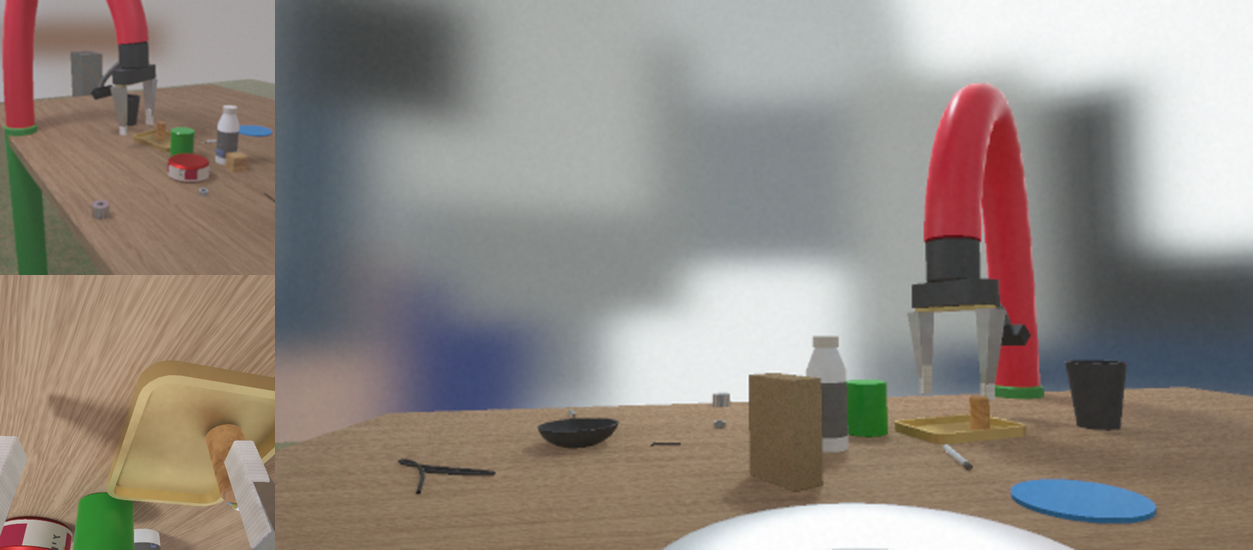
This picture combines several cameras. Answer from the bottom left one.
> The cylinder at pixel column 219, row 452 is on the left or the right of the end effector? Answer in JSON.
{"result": "right"}
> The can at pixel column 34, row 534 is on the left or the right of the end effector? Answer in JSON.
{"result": "left"}
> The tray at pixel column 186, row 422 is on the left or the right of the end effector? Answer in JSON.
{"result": "right"}
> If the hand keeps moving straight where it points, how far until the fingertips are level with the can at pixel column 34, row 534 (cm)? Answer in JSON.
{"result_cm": 2.3}
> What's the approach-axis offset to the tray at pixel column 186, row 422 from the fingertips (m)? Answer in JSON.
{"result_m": 0.035}
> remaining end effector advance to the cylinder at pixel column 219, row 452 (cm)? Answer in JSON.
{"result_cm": 1.6}
